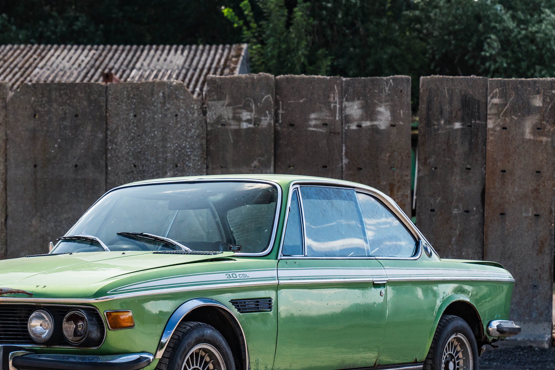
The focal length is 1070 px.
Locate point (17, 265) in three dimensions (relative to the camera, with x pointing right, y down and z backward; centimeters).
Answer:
(-151, 47, -614)

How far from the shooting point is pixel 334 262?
6.78 meters

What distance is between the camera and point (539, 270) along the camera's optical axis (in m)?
10.9

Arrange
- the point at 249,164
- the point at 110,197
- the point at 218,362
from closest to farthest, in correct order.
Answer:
1. the point at 218,362
2. the point at 110,197
3. the point at 249,164

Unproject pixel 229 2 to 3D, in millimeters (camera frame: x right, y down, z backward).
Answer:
(-1656, -6258, -37185)

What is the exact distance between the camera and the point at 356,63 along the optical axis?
3240cm

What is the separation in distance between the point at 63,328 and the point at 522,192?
659 centimetres

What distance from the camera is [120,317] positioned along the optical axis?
17.6 ft

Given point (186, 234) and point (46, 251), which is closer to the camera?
point (186, 234)

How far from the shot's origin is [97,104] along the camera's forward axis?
11032mm

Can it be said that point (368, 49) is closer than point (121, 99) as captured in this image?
No

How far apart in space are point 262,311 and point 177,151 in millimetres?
5041

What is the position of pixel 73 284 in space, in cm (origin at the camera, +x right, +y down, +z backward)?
(-105, 51, -545)

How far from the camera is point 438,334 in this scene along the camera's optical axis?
7.49m

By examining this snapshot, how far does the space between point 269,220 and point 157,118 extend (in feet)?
15.4

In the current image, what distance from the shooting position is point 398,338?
7.12 metres

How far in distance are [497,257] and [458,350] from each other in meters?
3.33

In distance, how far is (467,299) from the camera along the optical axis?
773cm

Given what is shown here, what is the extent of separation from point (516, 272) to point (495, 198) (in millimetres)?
773

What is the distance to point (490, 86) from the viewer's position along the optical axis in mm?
11021

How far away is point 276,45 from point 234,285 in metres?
23.7

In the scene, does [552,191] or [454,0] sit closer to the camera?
[552,191]

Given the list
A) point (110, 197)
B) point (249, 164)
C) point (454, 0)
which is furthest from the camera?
point (454, 0)
